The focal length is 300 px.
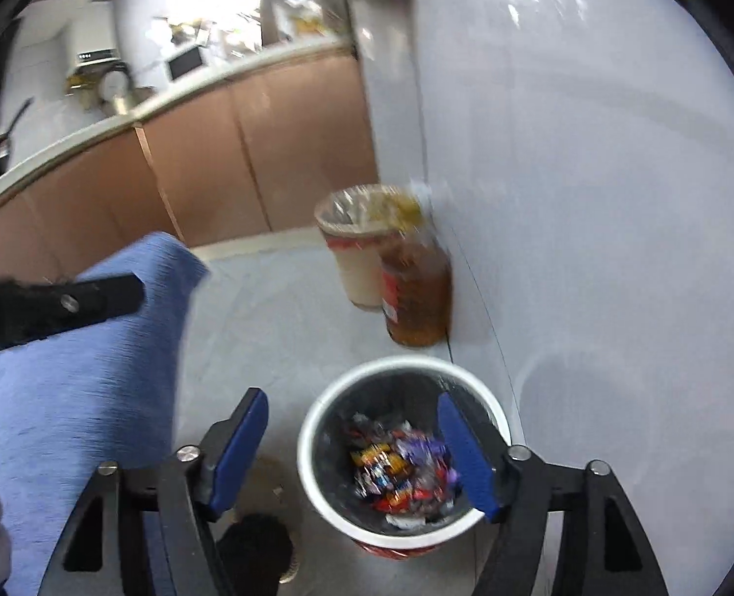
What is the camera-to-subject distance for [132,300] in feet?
0.334

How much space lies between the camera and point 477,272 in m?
0.448

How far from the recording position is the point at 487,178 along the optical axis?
33.9cm

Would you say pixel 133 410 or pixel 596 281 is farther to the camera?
pixel 133 410

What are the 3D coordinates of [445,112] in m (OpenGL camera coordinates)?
(0.148, 0.346, -0.472)

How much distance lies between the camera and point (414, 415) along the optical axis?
1.482ft

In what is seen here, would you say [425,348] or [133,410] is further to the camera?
[425,348]

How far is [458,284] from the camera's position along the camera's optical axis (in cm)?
59.3

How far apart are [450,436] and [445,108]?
1.788ft

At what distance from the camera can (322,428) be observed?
35.5 cm

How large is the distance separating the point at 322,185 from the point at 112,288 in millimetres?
1046

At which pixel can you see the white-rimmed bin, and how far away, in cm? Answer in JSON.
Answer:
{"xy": [310, 470], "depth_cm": 29.8}

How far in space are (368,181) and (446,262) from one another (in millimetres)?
558

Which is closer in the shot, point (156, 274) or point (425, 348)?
point (156, 274)

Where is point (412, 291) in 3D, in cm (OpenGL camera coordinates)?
(9.8, 1.4, -64.4)

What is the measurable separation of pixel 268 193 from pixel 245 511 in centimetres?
103.7

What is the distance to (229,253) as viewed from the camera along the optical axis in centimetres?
124.1

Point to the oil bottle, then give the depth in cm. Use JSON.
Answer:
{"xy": [417, 293], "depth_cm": 64.8}

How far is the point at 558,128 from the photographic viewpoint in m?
0.156
